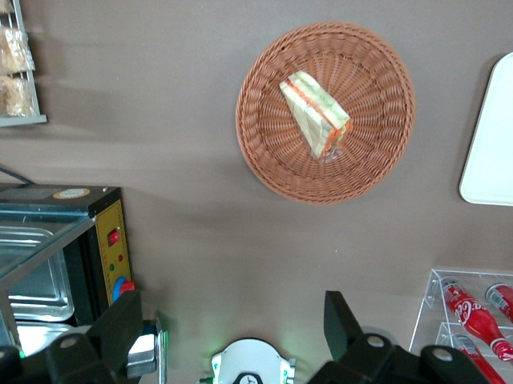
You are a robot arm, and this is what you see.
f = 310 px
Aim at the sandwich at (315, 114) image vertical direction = up
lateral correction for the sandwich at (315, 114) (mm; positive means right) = +98
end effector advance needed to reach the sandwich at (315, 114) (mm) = 323
